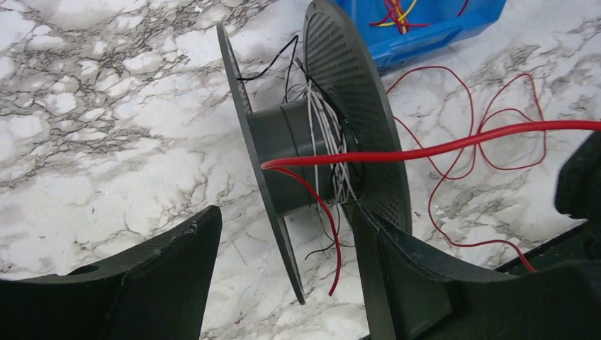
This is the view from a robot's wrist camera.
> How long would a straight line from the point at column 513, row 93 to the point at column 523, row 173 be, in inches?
3.7
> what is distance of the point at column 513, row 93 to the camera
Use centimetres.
35.2
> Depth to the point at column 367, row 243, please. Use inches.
4.7
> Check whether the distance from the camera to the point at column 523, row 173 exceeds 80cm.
No.
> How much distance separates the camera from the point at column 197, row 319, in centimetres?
11.1
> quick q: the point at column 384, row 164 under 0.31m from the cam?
Yes.
